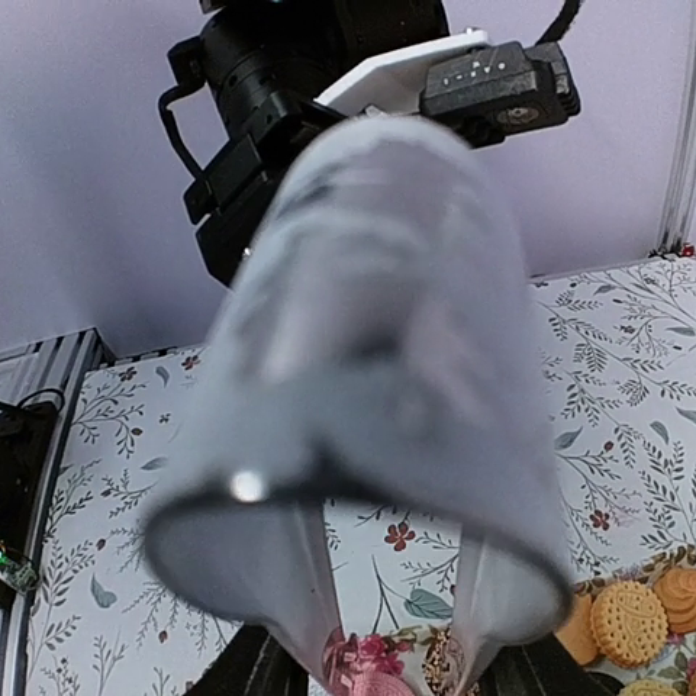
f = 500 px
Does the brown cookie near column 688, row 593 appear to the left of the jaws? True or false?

false

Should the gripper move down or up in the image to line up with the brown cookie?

down

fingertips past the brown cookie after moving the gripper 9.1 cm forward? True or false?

true

